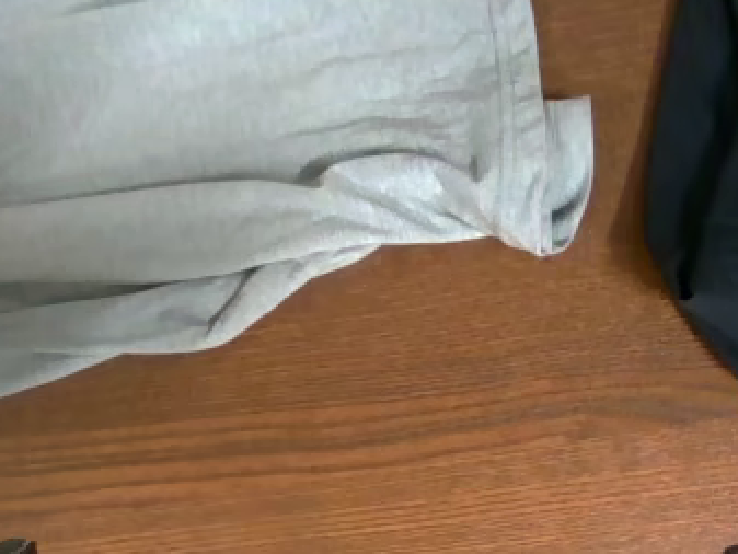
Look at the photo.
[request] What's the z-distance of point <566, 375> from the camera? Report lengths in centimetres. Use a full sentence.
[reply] Point <566, 375> appears at a camera distance of 31.1cm.
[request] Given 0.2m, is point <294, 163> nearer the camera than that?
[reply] no
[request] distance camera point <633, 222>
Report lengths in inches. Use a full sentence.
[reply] Relative to the camera, point <633, 222> sits at a depth of 12.9in.
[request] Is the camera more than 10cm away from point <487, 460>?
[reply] yes
